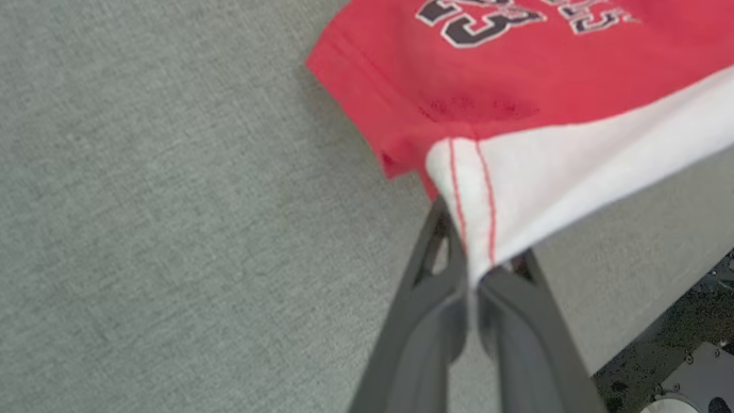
From where this photo was taken, how far away is the point at (95, 379) in metres? Round it.
0.19 meters
distance camera the point at (62, 152)
Answer in metres. Round it.
0.19 meters
Is the point at (541, 393) in front of the point at (68, 286), as seen from the camera?
yes
Please report the distance between the lens and the point at (338, 379). Answer in metres. Round it.
0.21 meters
Estimate how far from the lens the point at (415, 1) is. Answer in metres. Round it.
0.17 meters
How much distance separates the camera from the point at (23, 407) in metres? Round it.
0.19 meters
How far are the point at (541, 393) and the point at (415, 1) from each other in metres? Round it.
0.14 meters
